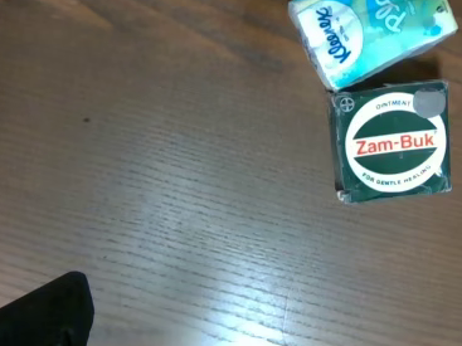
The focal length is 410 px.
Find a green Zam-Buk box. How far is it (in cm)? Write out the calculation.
Location: (389, 127)
Edges: (333, 148), (448, 136)
Span in the image = sqrt((448 - 333)**2 + (148 - 136)**2) = 116 px
Physical span ~ 6.3 cm
Distance from the camera = focal length * physical span / span in the image = 410 * 6.3 / 116 = 22.3 cm
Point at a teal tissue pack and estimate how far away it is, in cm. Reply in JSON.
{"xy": [373, 15], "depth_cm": 20.2}
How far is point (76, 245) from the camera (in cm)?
25.4
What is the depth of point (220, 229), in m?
0.256
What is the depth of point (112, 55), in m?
0.232
